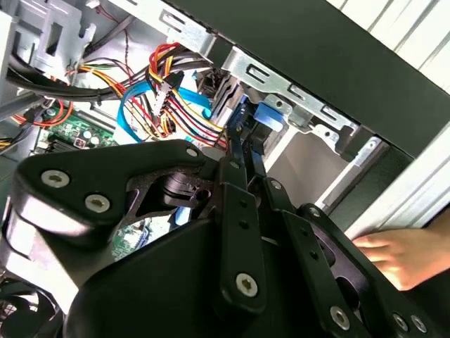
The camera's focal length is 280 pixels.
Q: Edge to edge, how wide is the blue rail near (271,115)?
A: 0.011m
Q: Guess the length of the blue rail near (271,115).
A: 0.018m
